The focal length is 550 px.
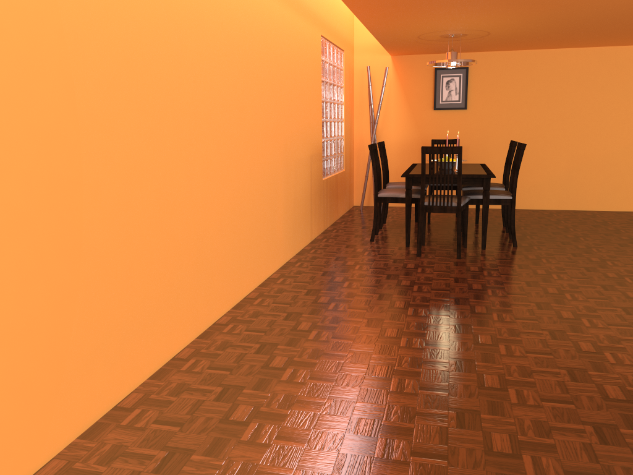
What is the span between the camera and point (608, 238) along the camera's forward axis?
4568 millimetres

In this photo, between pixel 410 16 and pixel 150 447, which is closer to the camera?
pixel 150 447

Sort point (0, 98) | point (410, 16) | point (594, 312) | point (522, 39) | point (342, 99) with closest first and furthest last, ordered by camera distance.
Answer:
point (0, 98) → point (594, 312) → point (410, 16) → point (522, 39) → point (342, 99)

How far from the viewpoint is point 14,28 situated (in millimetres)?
1425

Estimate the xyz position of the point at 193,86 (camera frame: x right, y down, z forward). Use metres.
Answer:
(-0.54, -0.66, 2.41)

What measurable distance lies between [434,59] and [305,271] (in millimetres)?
3551

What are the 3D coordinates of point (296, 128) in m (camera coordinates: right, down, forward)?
(-0.15, -0.80, 4.04)

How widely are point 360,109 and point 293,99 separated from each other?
2.57 m

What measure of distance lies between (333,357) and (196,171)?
1.03 meters

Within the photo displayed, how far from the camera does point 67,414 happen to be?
5.50 feet

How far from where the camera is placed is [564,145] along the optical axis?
234 inches

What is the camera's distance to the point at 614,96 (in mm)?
5743

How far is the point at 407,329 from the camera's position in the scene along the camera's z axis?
260 cm

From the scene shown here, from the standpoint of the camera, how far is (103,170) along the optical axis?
181 centimetres

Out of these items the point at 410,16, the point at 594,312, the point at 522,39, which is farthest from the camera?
the point at 522,39

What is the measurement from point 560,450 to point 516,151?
3.21 metres

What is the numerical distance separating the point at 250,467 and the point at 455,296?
183cm

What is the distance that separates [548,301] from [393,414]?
1540 mm

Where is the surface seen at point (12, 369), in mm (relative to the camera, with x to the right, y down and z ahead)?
(-808, 351, 1458)

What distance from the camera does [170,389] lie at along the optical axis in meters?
2.03

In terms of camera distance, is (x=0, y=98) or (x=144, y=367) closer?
(x=0, y=98)

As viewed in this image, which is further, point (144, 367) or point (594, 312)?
point (594, 312)

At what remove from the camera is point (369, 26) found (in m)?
4.32
